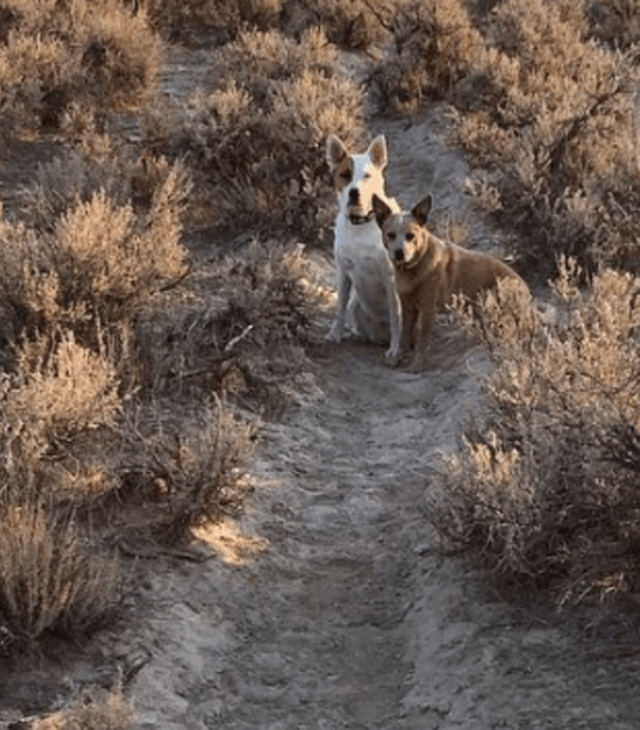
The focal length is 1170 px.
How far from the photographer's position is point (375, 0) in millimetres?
16865

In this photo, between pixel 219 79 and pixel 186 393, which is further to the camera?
pixel 219 79

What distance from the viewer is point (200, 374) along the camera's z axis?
706 centimetres

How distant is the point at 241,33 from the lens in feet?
45.4

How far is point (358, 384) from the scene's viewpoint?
8035mm

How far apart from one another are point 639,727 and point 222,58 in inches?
425

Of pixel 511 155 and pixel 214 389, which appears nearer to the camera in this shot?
pixel 214 389

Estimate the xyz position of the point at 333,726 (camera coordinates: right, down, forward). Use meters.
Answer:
(0.05, 1.43, 4.72)

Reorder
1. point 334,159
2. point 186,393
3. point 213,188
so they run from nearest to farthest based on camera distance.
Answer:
point 186,393, point 334,159, point 213,188

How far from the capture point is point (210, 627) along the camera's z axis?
5104mm

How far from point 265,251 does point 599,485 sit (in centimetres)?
426

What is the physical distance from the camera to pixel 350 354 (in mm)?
8457

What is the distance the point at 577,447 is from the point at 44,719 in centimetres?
244

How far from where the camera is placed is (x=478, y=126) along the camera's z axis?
11830mm

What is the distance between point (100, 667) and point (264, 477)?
2.05 meters

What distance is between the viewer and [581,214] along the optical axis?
370 inches

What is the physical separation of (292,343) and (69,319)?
181 cm

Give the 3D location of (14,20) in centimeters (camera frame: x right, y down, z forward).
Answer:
(-351, -397, 1345)

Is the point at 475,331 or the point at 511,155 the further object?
the point at 511,155

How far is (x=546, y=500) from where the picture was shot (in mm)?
4974

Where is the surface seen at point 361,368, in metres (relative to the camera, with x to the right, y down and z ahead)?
(0.29, 0.02, 8.27)

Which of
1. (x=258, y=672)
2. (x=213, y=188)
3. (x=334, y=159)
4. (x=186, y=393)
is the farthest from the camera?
(x=213, y=188)

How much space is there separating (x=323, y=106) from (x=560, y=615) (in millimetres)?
7220
